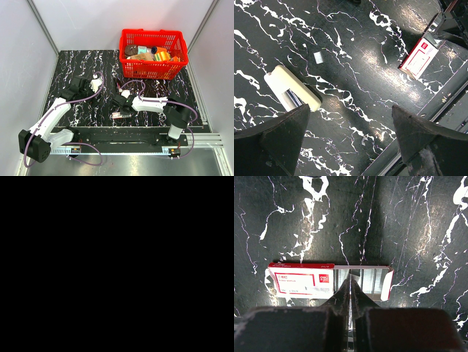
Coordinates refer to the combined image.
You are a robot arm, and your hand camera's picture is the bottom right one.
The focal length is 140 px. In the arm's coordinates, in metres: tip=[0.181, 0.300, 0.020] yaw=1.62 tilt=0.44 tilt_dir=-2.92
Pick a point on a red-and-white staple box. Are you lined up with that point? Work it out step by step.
Red-and-white staple box: pixel (300, 284)
Going straight down, the gripper lands at: (351, 278)
Gap right in the image ≈ -0.054 m
Gap up in the image ≈ -0.001 m
Image right, in the arm's axes = (cos(yaw), sin(yaw)) = (cos(1.62), sin(1.62)) = (-0.049, 0.999)
Image up, in the arm's axes = (-sin(yaw), cos(yaw)) = (-0.999, -0.049)
Move = gap right × image right + gap up × image up = -0.054 × (-0.049, 0.999) + (-0.001) × (-0.999, -0.049) = (0.004, -0.054) m
Goal = tip + move = (0.181, 0.300) + (0.004, -0.054) = (0.185, 0.246) m
Distance to move = √(0.004² + (-0.054)²) = 0.054 m
Lined up (within 0.02 m)? 0.054 ≥ 0.02, so no
